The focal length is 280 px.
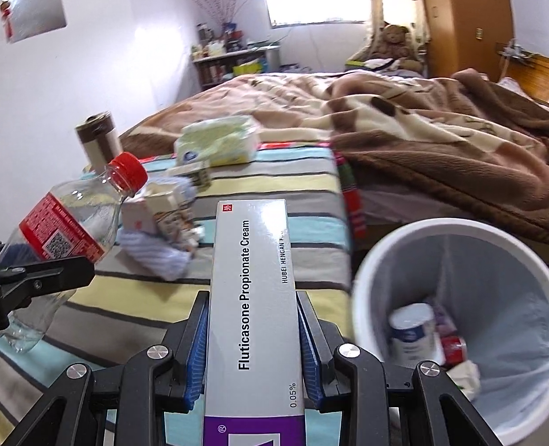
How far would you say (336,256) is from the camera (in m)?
0.254

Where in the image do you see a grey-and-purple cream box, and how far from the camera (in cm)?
(255, 315), 10.0 cm

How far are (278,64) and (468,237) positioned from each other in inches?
103.37

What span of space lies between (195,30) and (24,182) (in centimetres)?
209.4

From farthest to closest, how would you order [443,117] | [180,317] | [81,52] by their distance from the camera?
[81,52] > [443,117] > [180,317]

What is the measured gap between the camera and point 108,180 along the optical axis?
159 millimetres

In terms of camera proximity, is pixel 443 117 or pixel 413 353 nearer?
pixel 413 353

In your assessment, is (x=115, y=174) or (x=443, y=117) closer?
(x=115, y=174)

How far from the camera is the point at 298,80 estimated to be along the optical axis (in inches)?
50.13

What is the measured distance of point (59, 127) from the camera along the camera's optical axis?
104.9 cm

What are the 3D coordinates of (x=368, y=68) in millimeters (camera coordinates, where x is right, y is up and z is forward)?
(803, 1281, 1929)

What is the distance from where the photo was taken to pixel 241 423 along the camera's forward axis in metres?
0.072

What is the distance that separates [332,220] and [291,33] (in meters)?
2.645

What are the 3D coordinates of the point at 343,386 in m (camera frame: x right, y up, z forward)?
(0.021, -0.047, 0.068)

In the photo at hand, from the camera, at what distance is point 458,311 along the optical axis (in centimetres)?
28.4

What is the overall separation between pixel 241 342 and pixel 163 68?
227.7cm

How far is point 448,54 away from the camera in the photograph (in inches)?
56.75

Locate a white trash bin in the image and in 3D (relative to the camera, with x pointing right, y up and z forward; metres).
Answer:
(371,275), at (0.083, -0.044, 0.221)

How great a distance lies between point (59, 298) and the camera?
0.137 m
